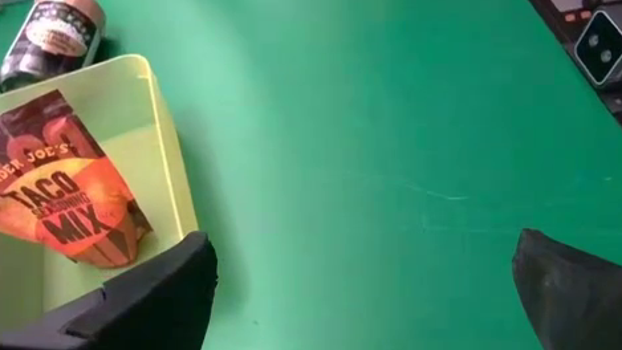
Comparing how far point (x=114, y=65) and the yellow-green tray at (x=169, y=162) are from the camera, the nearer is the yellow-green tray at (x=169, y=162).
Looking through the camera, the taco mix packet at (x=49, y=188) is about 0.243 m away.
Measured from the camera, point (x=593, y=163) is 0.301 m away.
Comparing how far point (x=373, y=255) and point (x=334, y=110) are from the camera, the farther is point (x=334, y=110).
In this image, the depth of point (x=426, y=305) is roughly 0.262 m.
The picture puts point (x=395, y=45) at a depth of 0.391 m.
